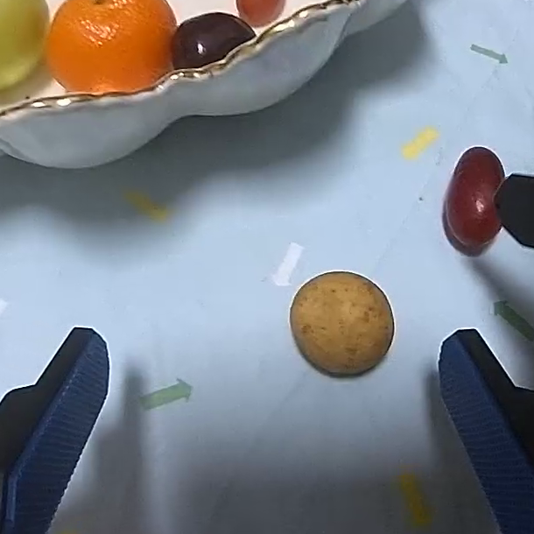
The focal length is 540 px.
**A vertical line sweeps across the photo from left to right. Which does it reach last, the red grape at (470, 214) or the brown round fruit at (339, 317)?**
the red grape

**To slide the red grape at (470, 214) horizontally in the image until it touches the brown round fruit at (339, 317), which way does the red grape at (470, 214) move, left or right?**
left

